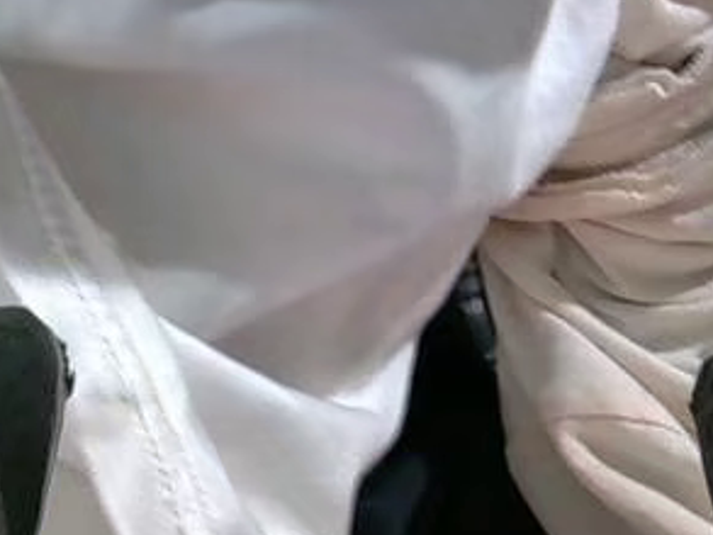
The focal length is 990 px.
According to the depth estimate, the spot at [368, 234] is 16 cm from the camera.
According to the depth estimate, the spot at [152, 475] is 16 cm from the camera.
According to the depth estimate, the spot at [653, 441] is 20 cm from the camera.
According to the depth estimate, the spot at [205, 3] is 14 cm from the camera.
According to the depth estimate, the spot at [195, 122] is 15 cm from the camera.
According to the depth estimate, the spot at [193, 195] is 16 cm from the camera.
